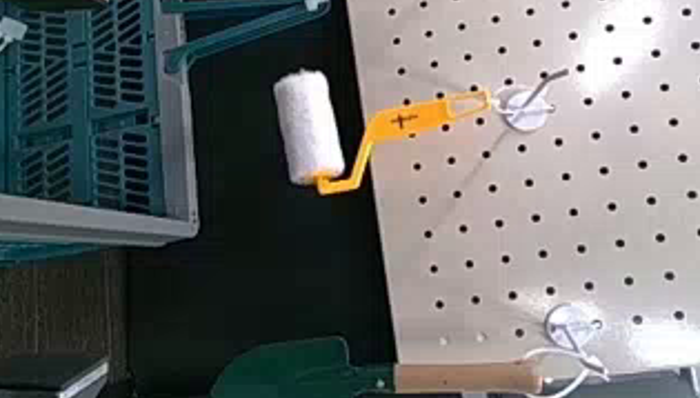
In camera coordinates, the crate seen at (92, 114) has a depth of 34.4 cm.
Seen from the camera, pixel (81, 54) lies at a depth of 35.5 cm.
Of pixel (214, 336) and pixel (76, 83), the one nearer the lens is pixel (76, 83).
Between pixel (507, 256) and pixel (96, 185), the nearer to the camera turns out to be pixel (96, 185).
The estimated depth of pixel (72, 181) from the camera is 34.3 cm.
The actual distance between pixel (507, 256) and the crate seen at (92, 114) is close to 33.8 cm.
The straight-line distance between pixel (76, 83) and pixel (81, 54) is 2.3 cm.
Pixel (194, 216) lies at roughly 32.6 cm from the camera.
